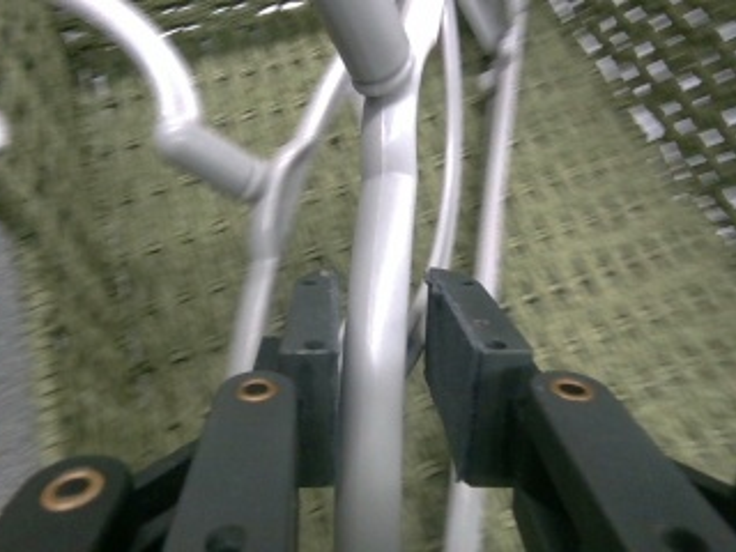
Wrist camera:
Q: distance from pixel (681,507) to the woven green basket @ (658,196)?
A: 35.7 cm
B: 21.8 cm
A: B
Q: Which one's further back, the woven green basket @ (658,196) or pixel (734,495)?
A: the woven green basket @ (658,196)
B: pixel (734,495)
A: A
Q: Relative to the camera, is pixel (79,387) nearer than pixel (150,267)?
A: Yes
B: No
A: A
Q: How much deeper does pixel (325,35) sit in the image than pixel (560,399)?
A: 4.7 cm
B: 19.7 cm
C: 9.6 cm
D: 40.3 cm
A: B
